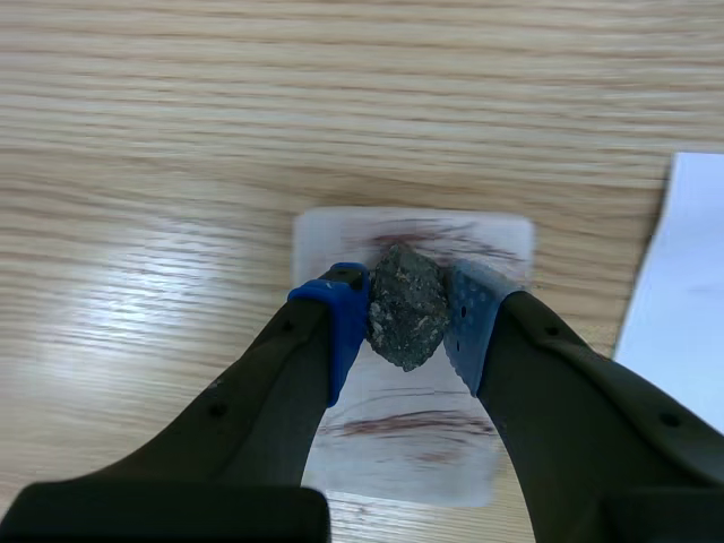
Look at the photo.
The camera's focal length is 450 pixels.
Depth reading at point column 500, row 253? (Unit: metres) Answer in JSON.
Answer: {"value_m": 0.116}
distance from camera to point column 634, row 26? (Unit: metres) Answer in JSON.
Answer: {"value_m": 0.102}
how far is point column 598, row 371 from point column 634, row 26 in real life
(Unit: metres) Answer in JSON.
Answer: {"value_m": 0.081}
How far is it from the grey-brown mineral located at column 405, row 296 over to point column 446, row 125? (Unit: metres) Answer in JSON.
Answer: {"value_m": 0.048}
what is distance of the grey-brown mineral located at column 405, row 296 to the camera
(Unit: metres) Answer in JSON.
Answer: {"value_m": 0.129}
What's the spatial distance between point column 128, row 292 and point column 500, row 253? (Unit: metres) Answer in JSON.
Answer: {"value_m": 0.125}
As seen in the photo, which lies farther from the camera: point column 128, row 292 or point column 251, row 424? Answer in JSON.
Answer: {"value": "point column 128, row 292"}
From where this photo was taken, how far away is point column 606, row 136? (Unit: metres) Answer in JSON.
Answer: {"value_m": 0.112}
